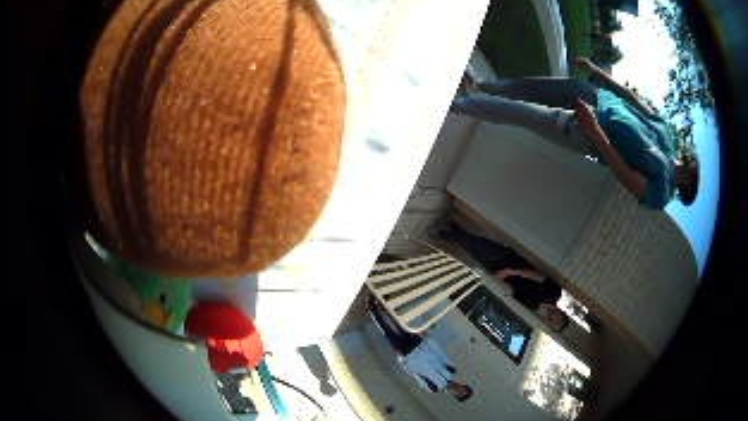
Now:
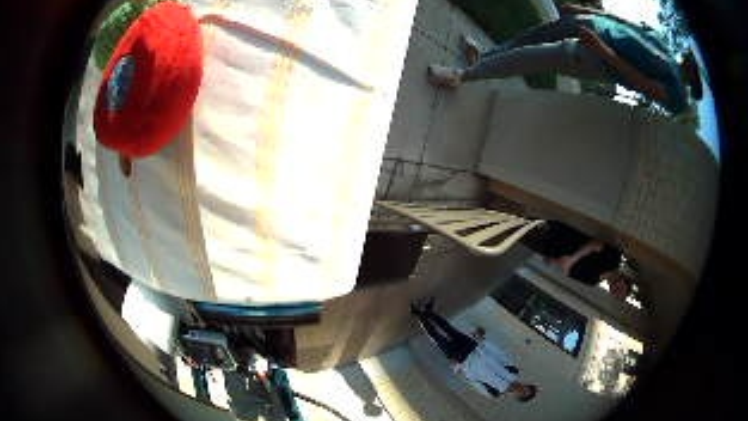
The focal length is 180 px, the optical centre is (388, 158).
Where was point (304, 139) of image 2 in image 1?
[310, 310]
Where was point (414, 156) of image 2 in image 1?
hidden
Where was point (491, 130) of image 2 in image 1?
[466, 154]
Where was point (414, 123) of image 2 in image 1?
hidden
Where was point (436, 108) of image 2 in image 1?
hidden
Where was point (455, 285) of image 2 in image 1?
hidden
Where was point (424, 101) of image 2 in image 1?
hidden
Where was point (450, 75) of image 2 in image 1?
hidden
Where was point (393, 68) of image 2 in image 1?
[366, 271]
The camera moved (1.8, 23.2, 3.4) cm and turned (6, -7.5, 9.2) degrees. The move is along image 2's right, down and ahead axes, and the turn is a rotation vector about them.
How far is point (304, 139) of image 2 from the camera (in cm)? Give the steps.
In image 1: (310, 310)
Lens distortion: too large to triangulate
Depth by eye ≈ 12.3 cm
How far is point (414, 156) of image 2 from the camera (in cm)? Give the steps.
In image 1: hidden, so can't triangulate
Depth by eye ≈ 109.6 cm
